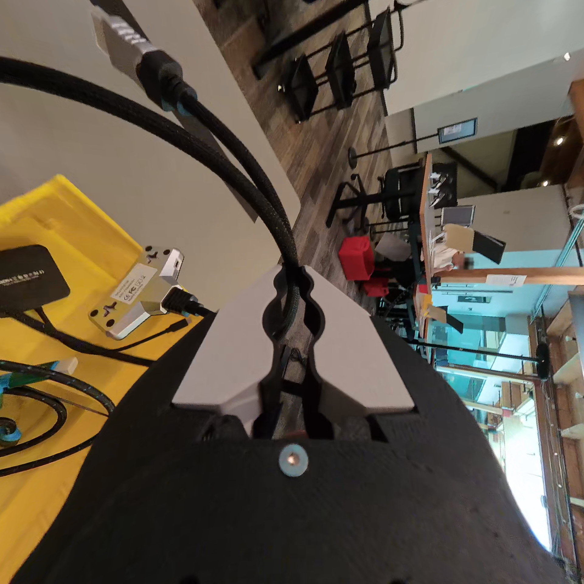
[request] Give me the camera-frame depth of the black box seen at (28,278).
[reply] 0.25 m.
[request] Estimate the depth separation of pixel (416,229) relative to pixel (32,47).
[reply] My estimate is 1.80 m.
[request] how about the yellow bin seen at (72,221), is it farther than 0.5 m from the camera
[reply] no
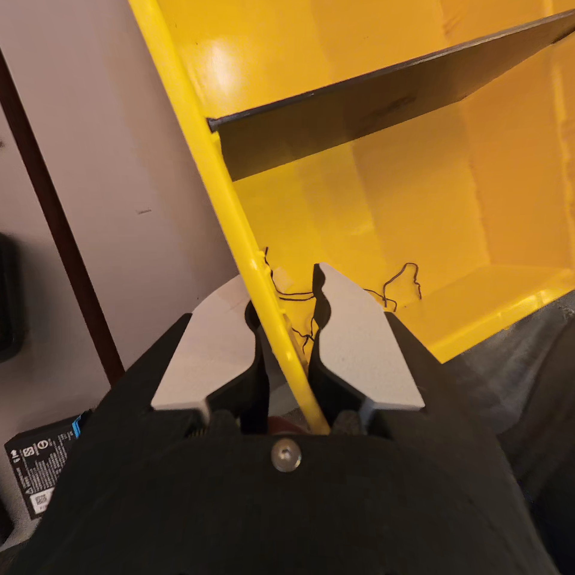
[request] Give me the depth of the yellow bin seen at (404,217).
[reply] 0.18 m.
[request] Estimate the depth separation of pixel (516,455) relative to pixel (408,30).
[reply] My estimate is 0.09 m.
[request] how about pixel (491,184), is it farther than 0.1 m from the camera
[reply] yes
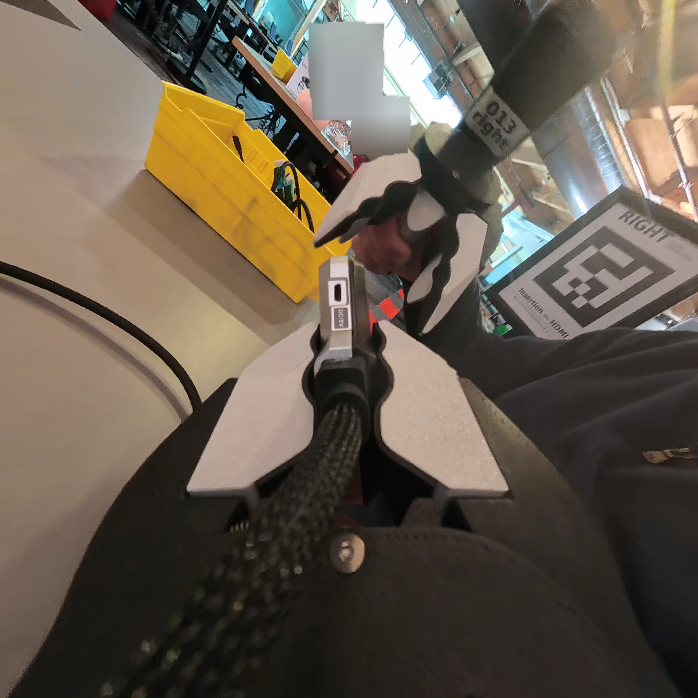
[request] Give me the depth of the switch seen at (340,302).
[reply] 0.11 m.
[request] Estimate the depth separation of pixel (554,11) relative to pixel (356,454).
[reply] My estimate is 0.08 m.
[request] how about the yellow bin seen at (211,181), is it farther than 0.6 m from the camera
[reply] no
